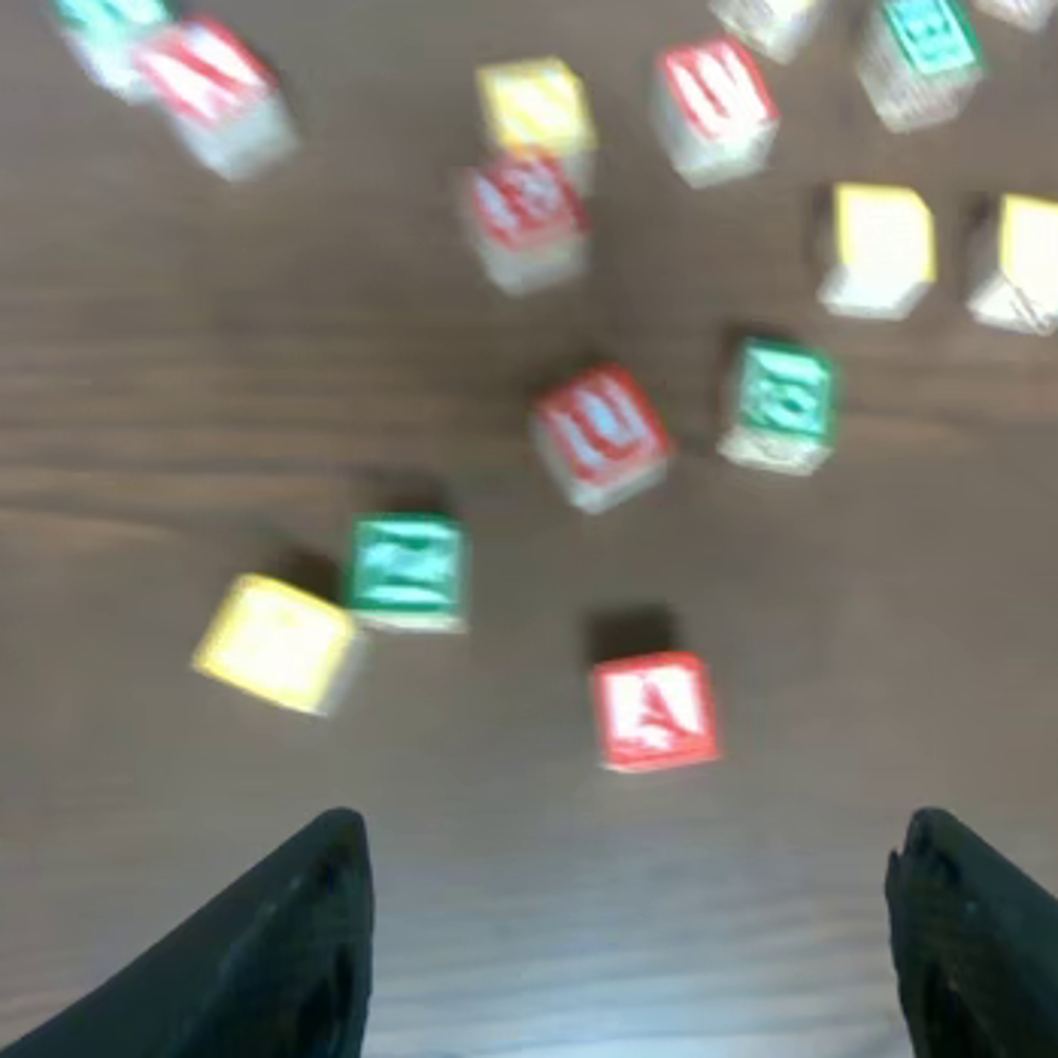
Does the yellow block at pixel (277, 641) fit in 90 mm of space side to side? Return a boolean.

True

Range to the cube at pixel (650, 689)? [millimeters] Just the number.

285

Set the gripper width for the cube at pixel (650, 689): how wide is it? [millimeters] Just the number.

33

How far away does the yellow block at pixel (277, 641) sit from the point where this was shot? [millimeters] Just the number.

277

